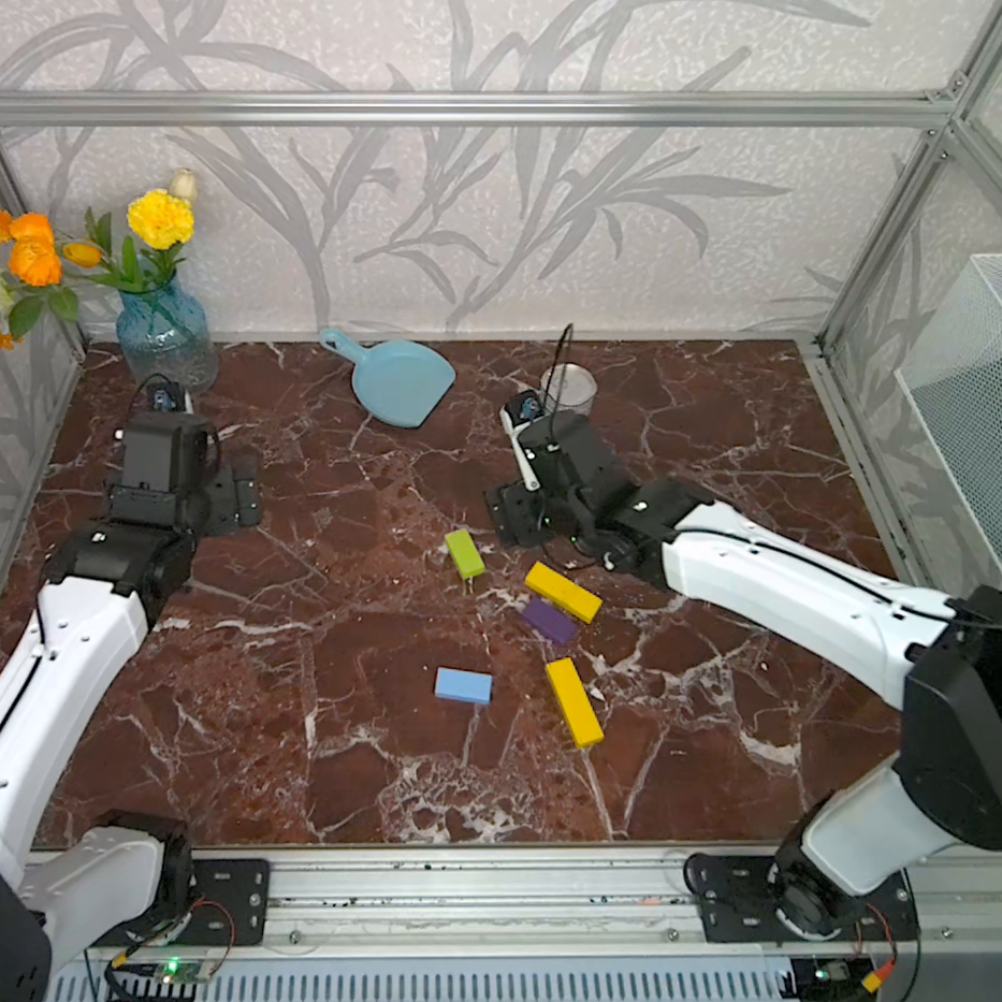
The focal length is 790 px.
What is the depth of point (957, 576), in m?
1.003
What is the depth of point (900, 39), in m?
0.919
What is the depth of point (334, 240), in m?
1.135
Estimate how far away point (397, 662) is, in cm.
90.8
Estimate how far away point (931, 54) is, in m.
0.931
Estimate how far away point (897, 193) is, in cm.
106.1
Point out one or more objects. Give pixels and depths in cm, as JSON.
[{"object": "orange yellow flower bouquet", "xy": [43, 273], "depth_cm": 80.8}]
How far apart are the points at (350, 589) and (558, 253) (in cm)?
57.0
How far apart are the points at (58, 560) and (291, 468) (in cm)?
53.8
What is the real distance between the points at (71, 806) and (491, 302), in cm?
84.8
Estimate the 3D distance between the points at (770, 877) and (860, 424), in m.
0.684
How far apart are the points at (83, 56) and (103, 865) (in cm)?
84.4
